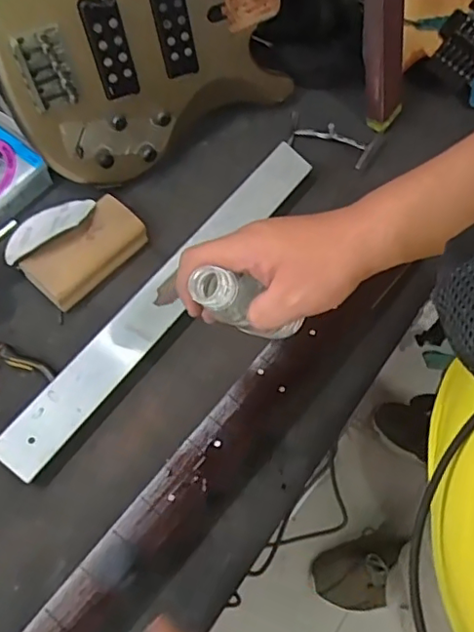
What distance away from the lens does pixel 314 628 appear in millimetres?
1260

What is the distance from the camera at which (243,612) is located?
125.7cm

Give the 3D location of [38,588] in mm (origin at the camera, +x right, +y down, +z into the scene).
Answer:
(-185, 254, 570)

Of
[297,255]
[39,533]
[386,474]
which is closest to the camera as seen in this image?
[297,255]

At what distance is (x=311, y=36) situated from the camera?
2.549 feet

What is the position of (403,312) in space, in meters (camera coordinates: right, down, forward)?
(0.180, -0.004, 0.613)

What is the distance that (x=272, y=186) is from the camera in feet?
2.286

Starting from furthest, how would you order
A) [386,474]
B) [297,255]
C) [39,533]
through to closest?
[386,474], [39,533], [297,255]

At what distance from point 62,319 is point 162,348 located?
0.124 metres

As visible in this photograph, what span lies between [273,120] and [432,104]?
0.230 m

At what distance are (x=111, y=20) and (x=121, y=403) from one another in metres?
0.404

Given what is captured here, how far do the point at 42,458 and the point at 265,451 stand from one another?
0.221 metres

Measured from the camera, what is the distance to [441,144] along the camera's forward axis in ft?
2.508

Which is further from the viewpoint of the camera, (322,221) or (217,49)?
(217,49)

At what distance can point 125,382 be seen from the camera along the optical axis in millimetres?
635

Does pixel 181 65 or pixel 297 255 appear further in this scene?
pixel 181 65

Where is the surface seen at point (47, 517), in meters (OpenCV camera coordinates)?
(-0.184, 0.195, 0.588)

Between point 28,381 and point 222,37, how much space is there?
1.508 ft

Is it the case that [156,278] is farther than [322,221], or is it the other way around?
[156,278]

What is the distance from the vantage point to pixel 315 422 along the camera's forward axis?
619 millimetres

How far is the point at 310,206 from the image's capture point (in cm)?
70.7

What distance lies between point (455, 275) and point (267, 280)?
17.4 centimetres

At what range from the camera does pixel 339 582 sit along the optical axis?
1.213 metres
